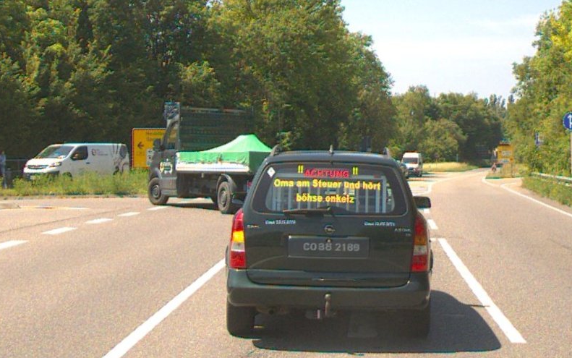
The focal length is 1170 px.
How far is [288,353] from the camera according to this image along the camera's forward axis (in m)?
8.64

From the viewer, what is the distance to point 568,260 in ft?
53.0

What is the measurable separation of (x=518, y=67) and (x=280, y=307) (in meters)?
70.5

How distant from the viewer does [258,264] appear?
28.9 ft

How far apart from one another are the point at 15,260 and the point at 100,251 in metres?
1.50

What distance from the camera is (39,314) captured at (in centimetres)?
1042

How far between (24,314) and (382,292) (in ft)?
11.6

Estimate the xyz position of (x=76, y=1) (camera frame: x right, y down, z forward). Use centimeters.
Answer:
(-1127, -916, 6352)

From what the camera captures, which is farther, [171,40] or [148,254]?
[171,40]

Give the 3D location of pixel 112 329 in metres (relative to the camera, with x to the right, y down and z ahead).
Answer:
(-1.39, 1.15, 9.58)

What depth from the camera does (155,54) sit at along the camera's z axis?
244ft

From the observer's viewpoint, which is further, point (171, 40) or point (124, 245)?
point (171, 40)

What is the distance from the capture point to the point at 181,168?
28878 mm

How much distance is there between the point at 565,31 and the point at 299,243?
5403cm

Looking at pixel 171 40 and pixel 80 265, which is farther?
pixel 171 40

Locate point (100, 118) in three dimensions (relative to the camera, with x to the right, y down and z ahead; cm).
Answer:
(-964, -302, 6181)

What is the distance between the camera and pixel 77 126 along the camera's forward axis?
197ft

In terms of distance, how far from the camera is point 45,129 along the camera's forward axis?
190 feet

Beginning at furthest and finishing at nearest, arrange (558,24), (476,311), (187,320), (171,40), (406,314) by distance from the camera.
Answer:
(171,40)
(558,24)
(476,311)
(187,320)
(406,314)

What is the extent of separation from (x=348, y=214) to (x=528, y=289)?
460 centimetres

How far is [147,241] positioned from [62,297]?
6.75 meters

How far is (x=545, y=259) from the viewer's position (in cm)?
1621

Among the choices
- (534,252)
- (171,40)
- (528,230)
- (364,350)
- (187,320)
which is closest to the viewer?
(364,350)
